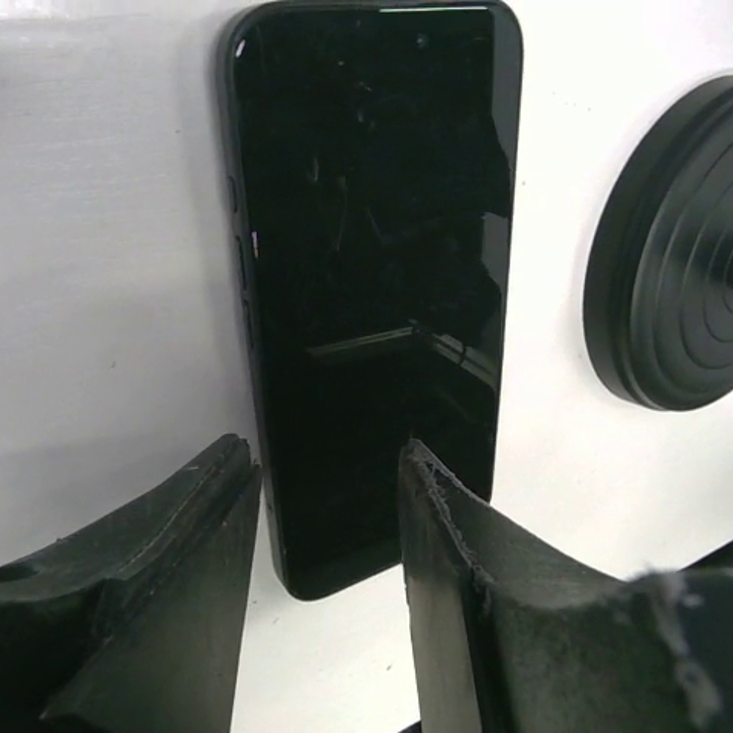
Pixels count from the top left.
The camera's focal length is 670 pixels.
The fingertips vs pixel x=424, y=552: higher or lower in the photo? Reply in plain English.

The fingertips are higher in the photo.

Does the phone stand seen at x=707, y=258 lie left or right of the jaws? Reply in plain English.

Right!

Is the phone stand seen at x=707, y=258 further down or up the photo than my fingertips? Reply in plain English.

The phone stand seen at x=707, y=258 is further up in the photo.

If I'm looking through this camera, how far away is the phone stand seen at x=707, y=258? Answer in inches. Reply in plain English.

About 8.1 in.

